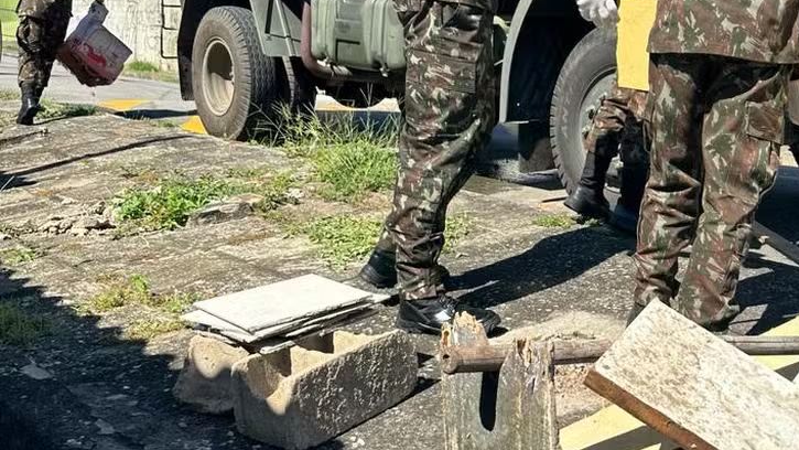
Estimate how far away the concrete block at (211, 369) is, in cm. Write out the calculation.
Edge pixels: (223, 338), (198, 412)
Physical size ≈ 22.0 cm
Size in the image = sqrt((223 - 198)^2 + (412 - 338)^2) = 78 px
Focal length ≈ 1050 px
Distance from the camera = focal length * physical size / size in the image = 1050 * 22.0 / 78 = 296.2 cm
